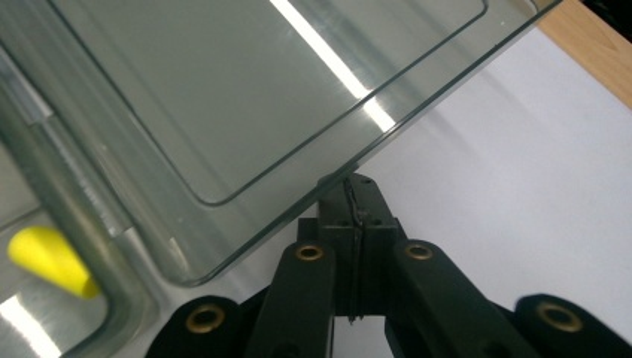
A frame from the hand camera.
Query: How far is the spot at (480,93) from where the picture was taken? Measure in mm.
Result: around 151 mm
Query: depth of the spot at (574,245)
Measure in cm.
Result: around 12.9 cm
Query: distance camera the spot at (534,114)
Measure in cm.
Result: around 15.3 cm
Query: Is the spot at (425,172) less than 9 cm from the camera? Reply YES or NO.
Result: NO
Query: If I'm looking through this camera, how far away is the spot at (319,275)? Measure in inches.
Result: around 2.5 in
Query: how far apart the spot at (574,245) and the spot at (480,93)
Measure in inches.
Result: around 3.0 in
